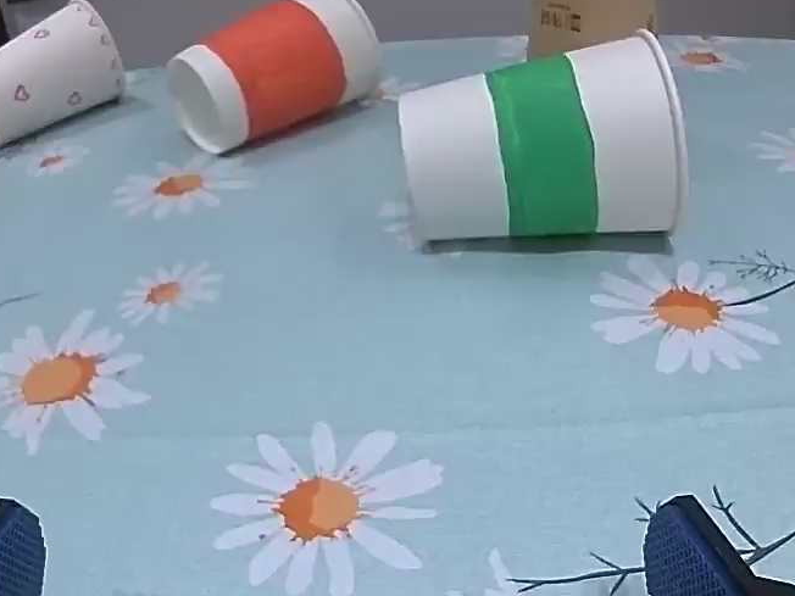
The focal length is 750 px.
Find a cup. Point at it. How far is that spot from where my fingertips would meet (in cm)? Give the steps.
Where the fingertips would meet: pixel (340, 502), depth ≈ 12.9 cm
Cup: pixel (556, 146), depth ≈ 22.5 cm
Ahead = object depth − fingertip depth = 22.5 − 12.9 = 9.6 cm
Right of the fingertips ≈ 6.9 cm
Down from the fingertips ≈ -8.3 cm
Total distance = √(ahead² + right² + down²) = √(9.6² + 6.9² + (-8.3)²) = 14.4 cm
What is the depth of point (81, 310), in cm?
26.3
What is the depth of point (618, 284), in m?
0.237
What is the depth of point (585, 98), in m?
0.222
